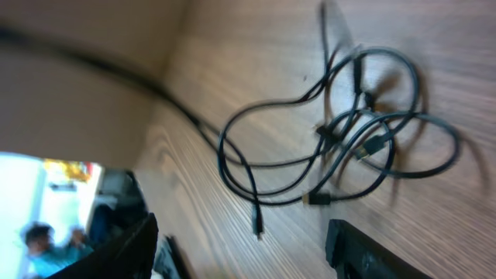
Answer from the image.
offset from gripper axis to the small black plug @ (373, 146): Right 14 centimetres / down 5 centimetres
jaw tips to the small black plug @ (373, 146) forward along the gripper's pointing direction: 18 centimetres
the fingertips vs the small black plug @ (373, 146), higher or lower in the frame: Lower
